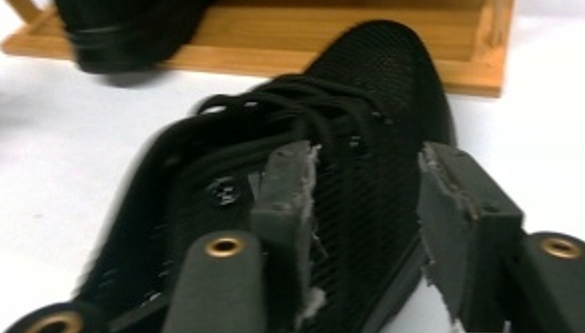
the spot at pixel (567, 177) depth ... 210 mm
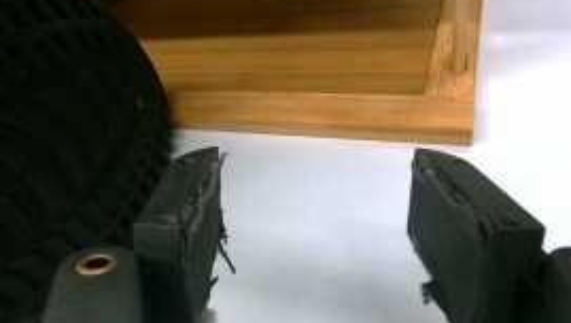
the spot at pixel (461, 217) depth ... 79 mm
